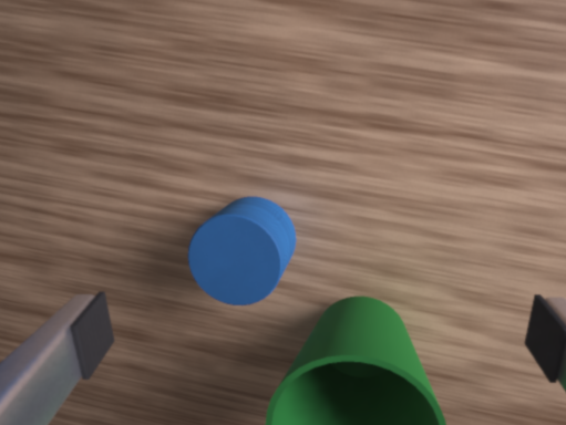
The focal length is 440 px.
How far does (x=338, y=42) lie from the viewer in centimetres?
23.3

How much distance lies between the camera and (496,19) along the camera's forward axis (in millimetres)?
214

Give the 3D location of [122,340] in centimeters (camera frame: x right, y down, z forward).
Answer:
(-10.9, 8.7, 31.4)

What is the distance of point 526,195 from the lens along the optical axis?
0.764 ft

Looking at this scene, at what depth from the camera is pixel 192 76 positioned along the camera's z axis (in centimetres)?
25.5

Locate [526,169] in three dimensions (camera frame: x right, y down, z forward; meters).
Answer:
(0.133, -0.023, 0.229)

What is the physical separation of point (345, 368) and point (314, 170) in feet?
0.42

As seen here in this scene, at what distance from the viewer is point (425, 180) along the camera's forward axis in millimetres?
242

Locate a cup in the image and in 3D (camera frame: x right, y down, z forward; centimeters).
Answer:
[358,410], at (4.4, 11.5, 25.7)

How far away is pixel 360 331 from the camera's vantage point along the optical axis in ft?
0.70

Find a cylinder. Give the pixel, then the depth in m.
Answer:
[243, 250], 0.231 m

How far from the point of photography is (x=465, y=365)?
0.27 m

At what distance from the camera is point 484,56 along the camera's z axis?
219mm
